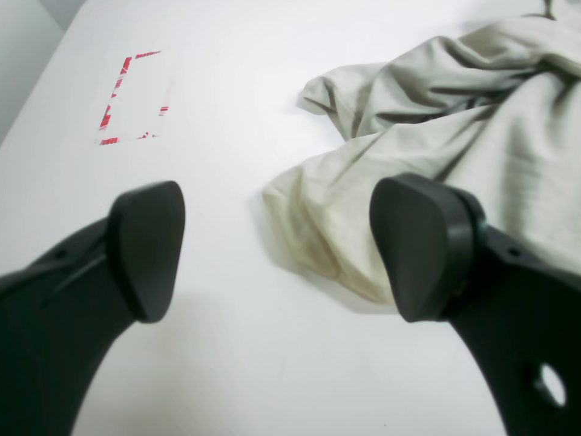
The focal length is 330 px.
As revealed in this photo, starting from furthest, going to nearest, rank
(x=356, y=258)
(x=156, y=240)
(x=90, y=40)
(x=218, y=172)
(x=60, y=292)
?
(x=90, y=40), (x=218, y=172), (x=356, y=258), (x=156, y=240), (x=60, y=292)

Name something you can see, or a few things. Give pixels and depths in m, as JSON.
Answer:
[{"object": "rectangle", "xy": [132, 96], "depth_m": 0.356}, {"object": "T-shirt", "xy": [536, 151], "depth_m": 0.168}]

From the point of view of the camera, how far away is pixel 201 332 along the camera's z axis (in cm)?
21.5

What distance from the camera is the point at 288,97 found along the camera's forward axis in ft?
0.965

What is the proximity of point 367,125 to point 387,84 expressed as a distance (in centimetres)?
3.0

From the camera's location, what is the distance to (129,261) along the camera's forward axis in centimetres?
7.8

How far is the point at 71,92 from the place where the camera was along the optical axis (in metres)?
0.395

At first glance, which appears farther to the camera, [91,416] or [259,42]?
[259,42]

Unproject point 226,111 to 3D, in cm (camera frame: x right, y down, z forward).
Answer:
(-6.0, -9.9, 30.6)

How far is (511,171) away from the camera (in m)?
0.169

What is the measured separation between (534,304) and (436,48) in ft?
0.633

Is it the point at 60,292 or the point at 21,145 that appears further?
the point at 21,145

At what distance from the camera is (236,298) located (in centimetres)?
21.9

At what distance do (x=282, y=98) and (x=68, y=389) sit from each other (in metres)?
0.271

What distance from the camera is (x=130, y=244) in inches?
3.08

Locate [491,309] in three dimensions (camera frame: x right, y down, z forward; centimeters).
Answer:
(4.4, 2.0, 7.1)

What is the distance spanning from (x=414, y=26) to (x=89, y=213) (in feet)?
1.098

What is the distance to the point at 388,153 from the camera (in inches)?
7.41
